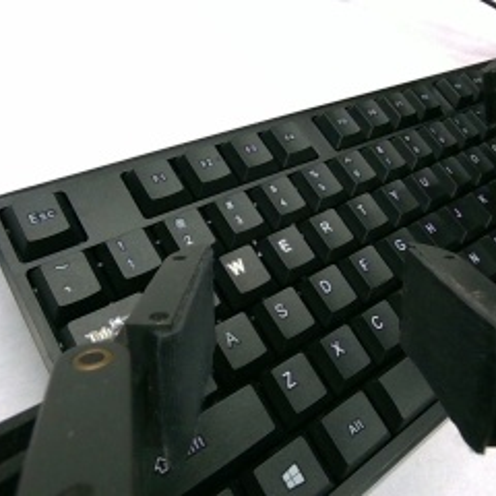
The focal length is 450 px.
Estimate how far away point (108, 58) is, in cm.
20.3
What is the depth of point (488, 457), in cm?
15.8
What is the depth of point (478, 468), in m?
0.15
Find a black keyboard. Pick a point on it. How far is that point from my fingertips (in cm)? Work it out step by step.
Where the fingertips would meet: pixel (311, 278), depth ~ 11.4 cm
Black keyboard: pixel (381, 170), depth ~ 18.7 cm
Forward = object depth - fingertip depth = 18.7 - 11.4 = 7.3 cm
Right of the fingertips ~ 3.6 cm
Down from the fingertips ~ -4.0 cm
Straight-line distance = sqrt(forward**2 + right**2 + down**2) = sqrt(7.3**2 + 3.6**2 + (-4.0)**2) = 9.1 cm
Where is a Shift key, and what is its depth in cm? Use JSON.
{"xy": [234, 426], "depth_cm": 12.0}
